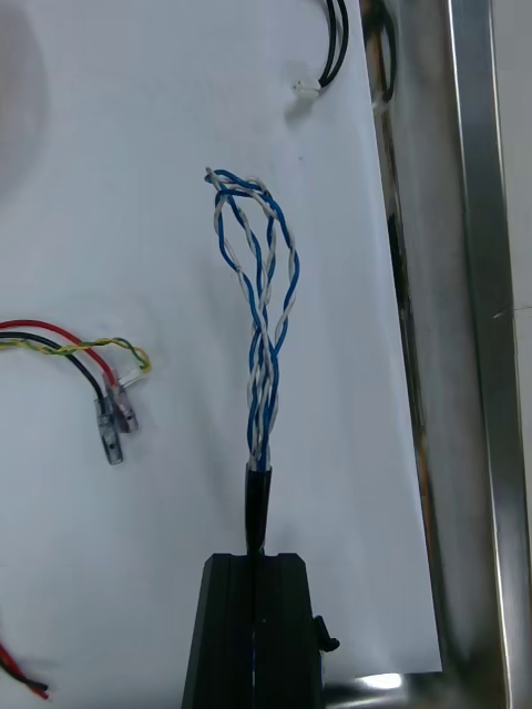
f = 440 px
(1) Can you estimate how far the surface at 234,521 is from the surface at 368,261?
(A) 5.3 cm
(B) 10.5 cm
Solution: B
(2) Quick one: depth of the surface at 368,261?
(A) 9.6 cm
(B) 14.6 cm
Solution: B
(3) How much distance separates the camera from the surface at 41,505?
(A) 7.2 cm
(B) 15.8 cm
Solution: B
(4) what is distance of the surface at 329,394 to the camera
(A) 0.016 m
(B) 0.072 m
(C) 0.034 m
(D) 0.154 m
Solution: D
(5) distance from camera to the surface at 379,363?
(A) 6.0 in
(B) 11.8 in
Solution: A
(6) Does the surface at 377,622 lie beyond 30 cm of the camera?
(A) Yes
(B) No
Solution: B
